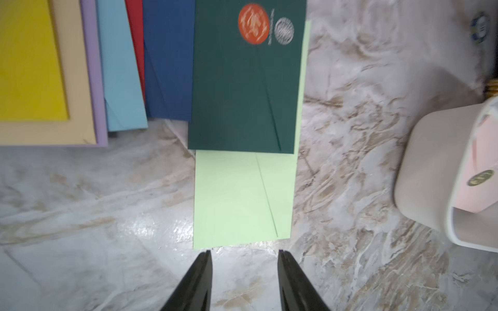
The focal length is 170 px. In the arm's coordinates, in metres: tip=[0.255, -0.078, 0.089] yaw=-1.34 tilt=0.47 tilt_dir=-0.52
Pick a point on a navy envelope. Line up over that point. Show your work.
Navy envelope: at (168, 16)
Going straight down, the gripper lands at: (218, 202)
Offset right in the image ≈ -0.036 m
Offset up in the image ≈ 0.152 m
Image right, in the arm's axes = (cos(yaw), sin(yaw)) = (cos(-1.34), sin(-1.34)) = (0.229, -0.973)
Image up, in the arm's axes = (-sin(yaw), cos(yaw)) = (0.973, 0.229)
Move = offset right × image right + offset up × image up = -0.036 × (0.229, -0.973) + 0.152 × (0.973, 0.229) = (0.140, 0.070) m
New position = tip + move = (0.255, -0.078) + (0.140, 0.070) = (0.395, -0.008) m
Length of the move = √(0.140² + 0.070²) = 0.157 m
Already lined up (within 0.02 m)? 0.157 ≥ 0.02, so no
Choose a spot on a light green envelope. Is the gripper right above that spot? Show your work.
Light green envelope: at (244, 183)
Going straight down, the gripper lands at: (218, 202)
Offset right in the image ≈ 0.028 m
Offset up in the image ≈ 0.017 m
Image right, in the arm's axes = (cos(yaw), sin(yaw)) = (cos(-1.34), sin(-1.34)) = (0.229, -0.973)
Image up, in the arm's axes = (-sin(yaw), cos(yaw)) = (0.973, 0.229)
Move = offset right × image right + offset up × image up = 0.028 × (0.229, -0.973) + 0.017 × (0.973, 0.229) = (0.023, -0.023) m
New position = tip + move = (0.255, -0.078) + (0.023, -0.023) = (0.278, -0.101) m
Length of the move = √(0.023² + (-0.023)²) = 0.033 m
Lined up (within 0.02 m)? 0.033 ≥ 0.02, so no
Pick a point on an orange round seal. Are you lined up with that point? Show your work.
Orange round seal: at (253, 16)
Going straight down, the gripper lands at: (218, 202)
Offset right in the image ≈ 0.036 m
Offset up in the image ≈ 0.164 m
Image right, in the arm's axes = (cos(yaw), sin(yaw)) = (cos(-1.34), sin(-1.34)) = (0.229, -0.973)
Image up, in the arm's axes = (-sin(yaw), cos(yaw)) = (0.973, 0.229)
Move = offset right × image right + offset up × image up = 0.036 × (0.229, -0.973) + 0.164 × (0.973, 0.229) = (0.168, 0.003) m
New position = tip + move = (0.255, -0.078) + (0.168, 0.003) = (0.423, -0.075) m
Length of the move = √(0.168² + 0.003²) = 0.168 m
Lined up (within 0.02 m)? 0.168 ≥ 0.02, so no
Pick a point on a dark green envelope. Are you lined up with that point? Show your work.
Dark green envelope: at (246, 76)
Going straight down, the gripper lands at: (218, 202)
Offset right in the image ≈ 0.029 m
Offset up in the image ≈ 0.115 m
Image right, in the arm's axes = (cos(yaw), sin(yaw)) = (cos(-1.34), sin(-1.34)) = (0.229, -0.973)
Image up, in the arm's axes = (-sin(yaw), cos(yaw)) = (0.973, 0.229)
Move = offset right × image right + offset up × image up = 0.029 × (0.229, -0.973) + 0.115 × (0.973, 0.229) = (0.119, -0.002) m
New position = tip + move = (0.255, -0.078) + (0.119, -0.002) = (0.374, -0.080) m
Length of the move = √(0.119² + (-0.002)²) = 0.119 m
Lined up (within 0.02 m)? 0.119 ≥ 0.02, so no
